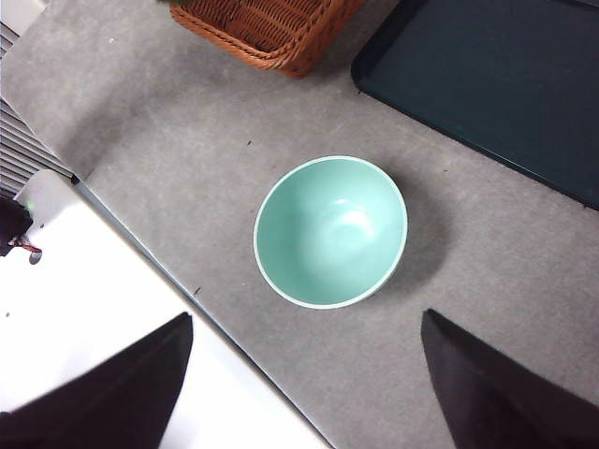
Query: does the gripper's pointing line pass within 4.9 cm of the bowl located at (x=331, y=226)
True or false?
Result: False
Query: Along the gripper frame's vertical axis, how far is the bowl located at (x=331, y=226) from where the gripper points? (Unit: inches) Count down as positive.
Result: 2.5
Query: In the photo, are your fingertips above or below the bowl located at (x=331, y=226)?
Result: Below
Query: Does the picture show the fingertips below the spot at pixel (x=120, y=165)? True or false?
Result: True
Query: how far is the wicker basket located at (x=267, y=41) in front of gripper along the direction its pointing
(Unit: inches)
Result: 15.9
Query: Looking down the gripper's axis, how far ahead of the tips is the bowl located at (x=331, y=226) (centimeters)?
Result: 23.9
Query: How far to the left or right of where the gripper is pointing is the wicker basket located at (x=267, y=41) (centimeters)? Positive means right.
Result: -4.4
